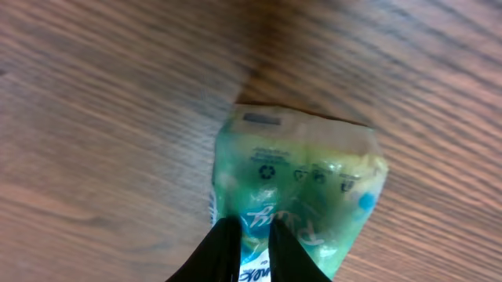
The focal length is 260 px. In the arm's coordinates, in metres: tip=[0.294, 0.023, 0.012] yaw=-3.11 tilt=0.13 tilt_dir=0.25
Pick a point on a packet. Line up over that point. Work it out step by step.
Packet: at (302, 184)
Where the gripper would land: (249, 231)
Offset right in the picture: about 0.018 m
Offset up in the picture: about 0.019 m
Picture right, in the arm's axes = (cos(yaw), sin(yaw)) = (cos(-3.11), sin(-3.11)) = (-1.000, -0.032)
Picture up, in the arm's axes = (-sin(yaw), cos(yaw)) = (0.032, -1.000)
Move = offset right * picture right + offset up * picture up = 0.018 * (-1.000, -0.032) + 0.019 * (0.032, -1.000) = (-0.017, -0.020) m
Target = tip + move = (0.294, 0.023) + (-0.017, -0.020) = (0.277, 0.003) m
Length of the move = sqrt((-0.017)^2 + (-0.020)^2) = 0.026 m
Lined up already (within 0.02 m)? 0.026 >= 0.02, so no
